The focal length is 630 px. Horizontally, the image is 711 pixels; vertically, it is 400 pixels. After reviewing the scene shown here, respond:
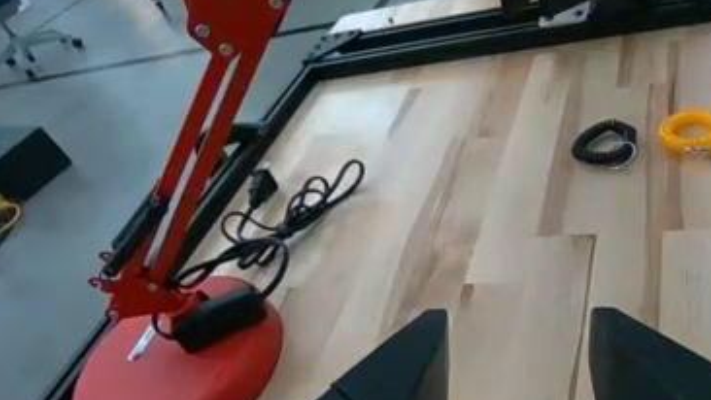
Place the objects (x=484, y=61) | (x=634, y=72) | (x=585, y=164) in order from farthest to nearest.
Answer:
(x=484, y=61) → (x=634, y=72) → (x=585, y=164)

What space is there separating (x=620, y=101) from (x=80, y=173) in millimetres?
3460

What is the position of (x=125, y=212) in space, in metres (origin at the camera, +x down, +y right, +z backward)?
(0.060, -1.009, -3.039)

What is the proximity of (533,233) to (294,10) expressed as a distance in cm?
413.3

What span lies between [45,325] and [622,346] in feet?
9.155

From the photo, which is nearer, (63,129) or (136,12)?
(63,129)

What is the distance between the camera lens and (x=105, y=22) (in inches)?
223.80

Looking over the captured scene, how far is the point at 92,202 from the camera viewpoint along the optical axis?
3.248 metres

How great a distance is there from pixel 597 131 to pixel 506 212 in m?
0.108

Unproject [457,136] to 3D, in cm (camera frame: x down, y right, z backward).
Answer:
(-5.8, 9.6, -57.7)

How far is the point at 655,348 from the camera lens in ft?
0.265

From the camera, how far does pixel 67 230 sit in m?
3.134

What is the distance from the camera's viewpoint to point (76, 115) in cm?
430.5

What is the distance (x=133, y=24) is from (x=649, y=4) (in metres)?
5.463

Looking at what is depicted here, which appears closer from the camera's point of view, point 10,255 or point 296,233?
point 296,233

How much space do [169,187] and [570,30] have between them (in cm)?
44.0

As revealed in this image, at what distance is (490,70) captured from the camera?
25.51 inches

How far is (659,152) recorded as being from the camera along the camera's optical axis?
45.1 centimetres

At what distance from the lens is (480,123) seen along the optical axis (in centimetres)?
57.9

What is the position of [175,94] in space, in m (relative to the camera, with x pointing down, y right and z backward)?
(-0.619, -1.026, -3.958)

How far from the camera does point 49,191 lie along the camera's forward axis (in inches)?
139.40

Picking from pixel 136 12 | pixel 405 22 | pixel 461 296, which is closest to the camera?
pixel 461 296
